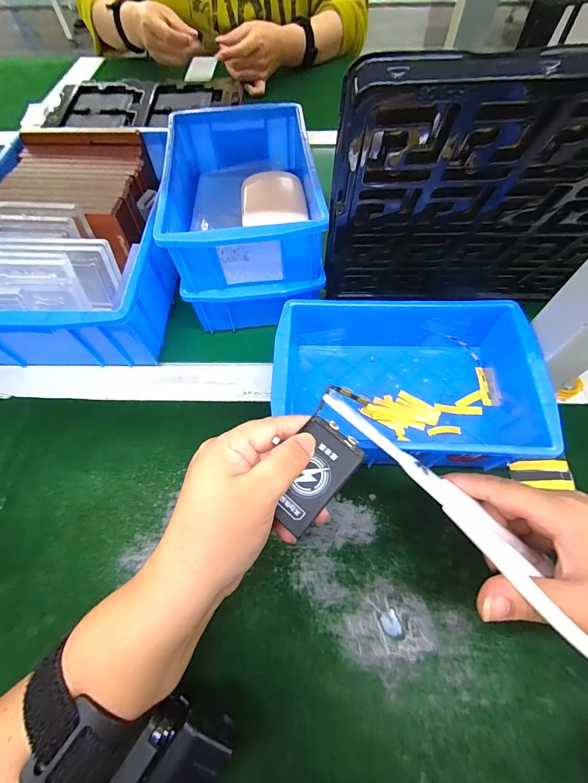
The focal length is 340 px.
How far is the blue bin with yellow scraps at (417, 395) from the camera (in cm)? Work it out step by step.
Opposite edges: (270, 386), (554, 390)
Actual span ≈ 23.9 cm
Span in pixels = √((554 - 270)² + (390 - 386)²) = 284 px
Depth = focal length · actual span / span in pixels = 340 · 23.9 / 284 = 28.6 cm
